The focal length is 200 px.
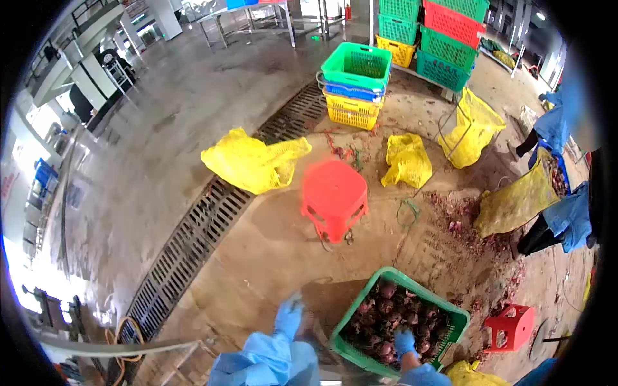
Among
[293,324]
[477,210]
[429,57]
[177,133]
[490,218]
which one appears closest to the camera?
[293,324]

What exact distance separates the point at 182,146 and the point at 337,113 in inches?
54.41

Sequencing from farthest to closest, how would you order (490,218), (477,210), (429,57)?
(429,57) > (477,210) > (490,218)

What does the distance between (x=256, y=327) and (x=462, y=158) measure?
163.8cm

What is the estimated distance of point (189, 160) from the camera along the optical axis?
1465 millimetres

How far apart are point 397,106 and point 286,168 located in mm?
1083

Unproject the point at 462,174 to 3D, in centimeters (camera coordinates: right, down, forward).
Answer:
(109.6, -14.0, 102.2)

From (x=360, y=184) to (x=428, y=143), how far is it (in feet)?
2.656

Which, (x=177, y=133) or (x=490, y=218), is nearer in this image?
(x=490, y=218)

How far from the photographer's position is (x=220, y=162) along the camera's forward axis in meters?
1.119

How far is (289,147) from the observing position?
3.408 ft

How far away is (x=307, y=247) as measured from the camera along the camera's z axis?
1.057 meters

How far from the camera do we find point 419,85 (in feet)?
4.940

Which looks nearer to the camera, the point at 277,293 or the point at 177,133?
the point at 277,293

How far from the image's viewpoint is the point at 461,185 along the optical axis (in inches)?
40.04

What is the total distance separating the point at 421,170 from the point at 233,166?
3.697ft

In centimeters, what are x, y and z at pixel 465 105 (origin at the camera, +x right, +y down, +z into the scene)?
(74.5, -40.5, 60.0)

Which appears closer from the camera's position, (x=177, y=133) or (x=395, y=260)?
(x=395, y=260)

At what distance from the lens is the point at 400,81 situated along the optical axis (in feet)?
5.116

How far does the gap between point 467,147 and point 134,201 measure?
258.5cm

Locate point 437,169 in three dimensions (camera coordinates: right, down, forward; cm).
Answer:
(90.2, -16.4, 108.8)

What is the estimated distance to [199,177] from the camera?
137.9 cm

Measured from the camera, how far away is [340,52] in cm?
124.4
